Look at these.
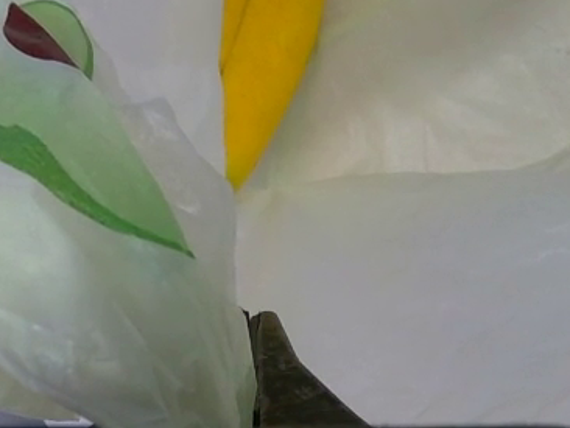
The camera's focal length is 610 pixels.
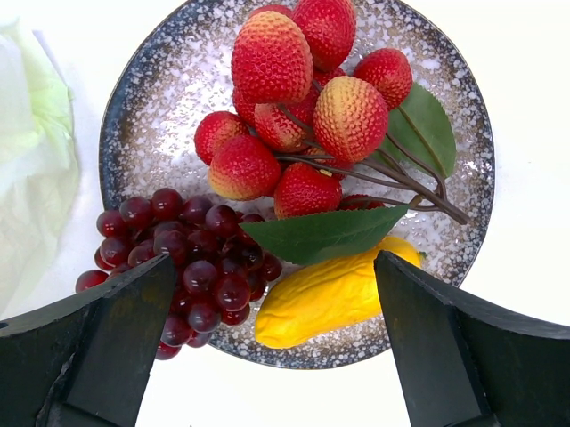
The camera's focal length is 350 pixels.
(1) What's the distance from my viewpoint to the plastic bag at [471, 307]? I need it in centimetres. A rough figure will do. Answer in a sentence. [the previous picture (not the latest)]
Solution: The plastic bag at [471, 307] lies at roughly 30 centimetres from the camera.
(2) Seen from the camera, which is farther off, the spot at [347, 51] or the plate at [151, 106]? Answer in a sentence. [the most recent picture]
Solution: Of the spot at [347, 51] and the plate at [151, 106], the camera is farther from the plate at [151, 106].
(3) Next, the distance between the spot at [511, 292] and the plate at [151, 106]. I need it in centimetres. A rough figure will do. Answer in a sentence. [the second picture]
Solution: The straight-line distance between the spot at [511, 292] and the plate at [151, 106] is 30 centimetres.
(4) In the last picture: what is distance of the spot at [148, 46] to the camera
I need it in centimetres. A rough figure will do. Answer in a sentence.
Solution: Looking through the camera, the spot at [148, 46] is about 23 centimetres away.
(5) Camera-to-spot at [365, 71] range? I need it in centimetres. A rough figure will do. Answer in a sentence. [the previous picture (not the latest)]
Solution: Measured from the camera, the spot at [365, 71] is 34 centimetres away.
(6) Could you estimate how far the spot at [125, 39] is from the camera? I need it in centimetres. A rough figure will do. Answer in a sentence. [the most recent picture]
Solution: The estimated depth of the spot at [125, 39] from the camera is 25 centimetres.
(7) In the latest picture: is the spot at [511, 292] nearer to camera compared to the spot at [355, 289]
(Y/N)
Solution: N.
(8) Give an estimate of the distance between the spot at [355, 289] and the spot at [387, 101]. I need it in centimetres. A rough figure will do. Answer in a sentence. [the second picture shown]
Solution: The real-world distance between the spot at [355, 289] and the spot at [387, 101] is approximately 12 centimetres.
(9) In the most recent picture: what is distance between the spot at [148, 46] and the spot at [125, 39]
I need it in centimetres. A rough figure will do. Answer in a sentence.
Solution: The spot at [148, 46] and the spot at [125, 39] are 3 centimetres apart.
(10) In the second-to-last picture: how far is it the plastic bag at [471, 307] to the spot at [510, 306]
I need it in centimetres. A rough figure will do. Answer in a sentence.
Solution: From the plastic bag at [471, 307] to the spot at [510, 306] it is 2 centimetres.
